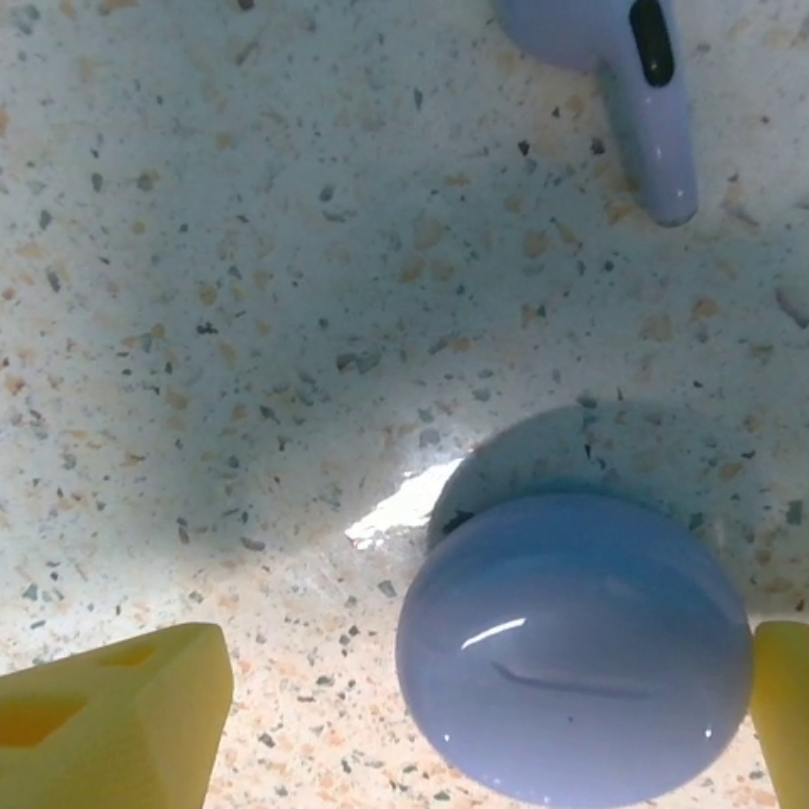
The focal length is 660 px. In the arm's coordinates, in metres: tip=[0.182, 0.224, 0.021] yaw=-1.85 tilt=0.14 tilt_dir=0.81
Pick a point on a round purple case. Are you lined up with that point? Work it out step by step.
Round purple case: pixel (573, 649)
Where the gripper would land: (487, 656)
Error right in the picture: about 0.012 m
Error up in the picture: about 0.006 m
Picture right, in the arm's axes = (cos(yaw), sin(yaw)) = (cos(-1.85), sin(-1.85)) = (-0.276, -0.961)
Picture up, in the arm's axes = (-sin(yaw), cos(yaw)) = (0.961, -0.276)
Move = error right * picture right + error up * picture up = 0.012 * (-0.276, -0.961) + 0.006 * (0.961, -0.276) = (0.002, -0.013) m
Goal = tip + move = (0.182, 0.224) + (0.002, -0.013) = (0.184, 0.211) m
Distance to move = sqrt(0.002^2 + (-0.013)^2) = 0.013 m
Lined up (within 0.02 m)? 0.013 < 0.02, so yes
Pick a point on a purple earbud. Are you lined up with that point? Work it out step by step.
Purple earbud: pixel (644, 101)
Where the gripper would land: (487, 656)
Error right in the picture: about 0.015 m
Error up in the picture: about 0.071 m
Picture right, in the arm's axes = (cos(yaw), sin(yaw)) = (cos(-1.85), sin(-1.85)) = (-0.276, -0.961)
Picture up, in the arm's axes = (-sin(yaw), cos(yaw)) = (0.961, -0.276)
Move = error right * picture right + error up * picture up = 0.015 * (-0.276, -0.961) + 0.071 * (0.961, -0.276) = (0.064, -0.034) m
Goal = tip + move = (0.182, 0.224) + (0.064, -0.034) = (0.246, 0.190) m
Distance to move = sqrt(0.064^2 + (-0.034)^2) = 0.072 m
Lined up (within 0.02 m)? 0.072 >= 0.02, so no
